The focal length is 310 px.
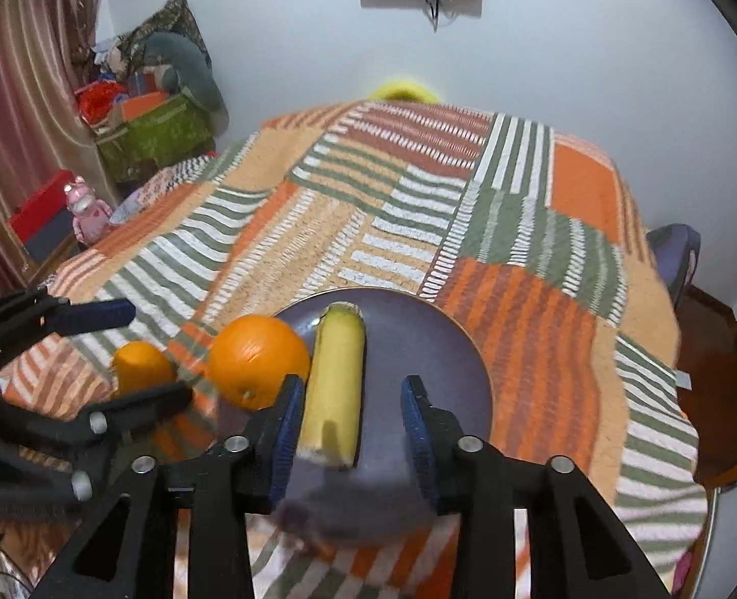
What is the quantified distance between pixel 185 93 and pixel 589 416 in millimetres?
1672

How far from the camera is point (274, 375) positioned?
0.181m

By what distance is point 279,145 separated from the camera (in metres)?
0.397

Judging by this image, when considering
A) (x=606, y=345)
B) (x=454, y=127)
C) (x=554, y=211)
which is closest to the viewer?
(x=606, y=345)

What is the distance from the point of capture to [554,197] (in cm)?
34.0

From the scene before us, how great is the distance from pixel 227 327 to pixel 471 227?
0.258 m

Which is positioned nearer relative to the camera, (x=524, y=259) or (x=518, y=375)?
(x=518, y=375)

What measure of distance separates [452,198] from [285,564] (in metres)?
0.375

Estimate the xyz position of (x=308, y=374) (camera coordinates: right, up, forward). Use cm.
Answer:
(-3.9, -5.0, 20.2)

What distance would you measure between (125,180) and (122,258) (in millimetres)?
1311

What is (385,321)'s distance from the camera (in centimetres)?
24.0

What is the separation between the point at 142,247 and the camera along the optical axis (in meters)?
0.306

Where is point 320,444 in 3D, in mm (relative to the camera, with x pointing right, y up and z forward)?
(-27, -83, 166)

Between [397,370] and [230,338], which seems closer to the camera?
[230,338]

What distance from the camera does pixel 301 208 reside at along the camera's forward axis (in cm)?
33.3

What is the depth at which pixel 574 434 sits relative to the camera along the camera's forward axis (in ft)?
0.593

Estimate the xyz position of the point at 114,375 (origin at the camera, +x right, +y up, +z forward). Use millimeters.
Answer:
(-192, -56, 177)

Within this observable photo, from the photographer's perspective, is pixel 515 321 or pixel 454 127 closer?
pixel 515 321

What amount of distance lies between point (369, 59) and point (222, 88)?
0.731m

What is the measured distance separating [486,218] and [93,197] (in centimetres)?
98.3

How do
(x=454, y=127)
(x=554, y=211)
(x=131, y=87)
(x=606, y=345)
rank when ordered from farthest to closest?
(x=131, y=87), (x=454, y=127), (x=554, y=211), (x=606, y=345)

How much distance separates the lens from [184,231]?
0.329m

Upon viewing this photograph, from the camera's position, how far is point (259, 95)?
1136 mm
